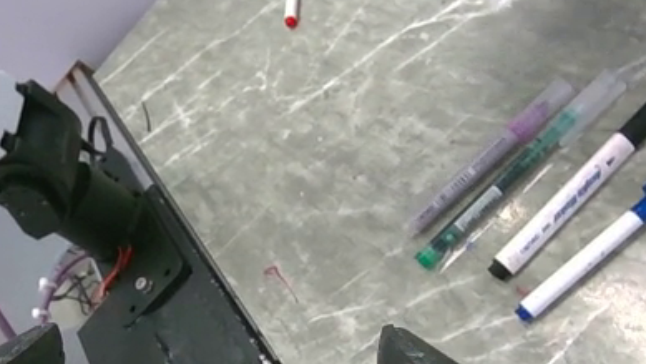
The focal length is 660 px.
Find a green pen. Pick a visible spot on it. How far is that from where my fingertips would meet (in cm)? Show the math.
Where the fingertips would meet: at (216, 342), depth ≈ 14.9 cm
Green pen: at (605, 88), depth ≈ 34.7 cm
Ahead = object depth - fingertip depth = 34.7 - 14.9 = 19.8 cm
Right of the fingertips ≈ 20.1 cm
Down from the fingertips ≈ -11.1 cm
Straight-line distance = sqrt(ahead^2 + right^2 + down^2) = sqrt(19.8^2 + 20.1^2 + (-11.1)^2) = 30.3 cm
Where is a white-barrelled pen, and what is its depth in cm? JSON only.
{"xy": [291, 14], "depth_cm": 54.5}
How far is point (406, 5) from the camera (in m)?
0.472
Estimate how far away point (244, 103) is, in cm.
54.1
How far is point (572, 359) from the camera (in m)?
0.304
